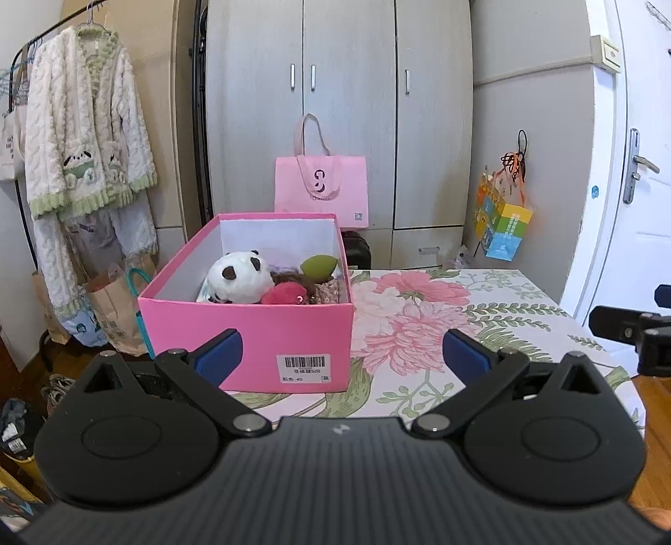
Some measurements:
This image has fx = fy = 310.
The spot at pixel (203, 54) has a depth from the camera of 0.946 meters.
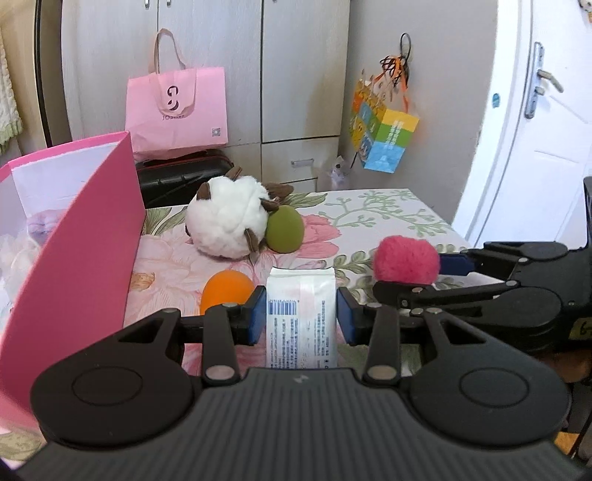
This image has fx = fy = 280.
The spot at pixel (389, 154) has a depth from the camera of 0.725 meters.
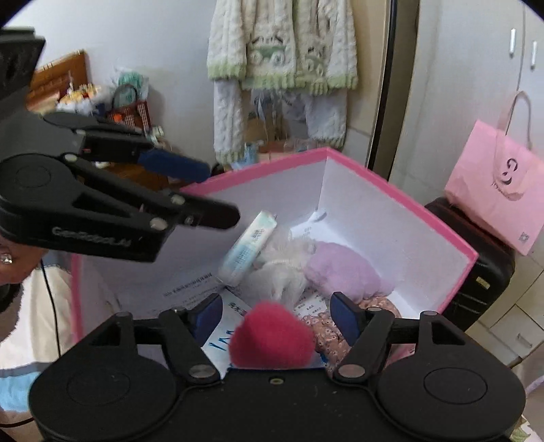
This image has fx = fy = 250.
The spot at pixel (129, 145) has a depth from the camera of 0.139 meters.
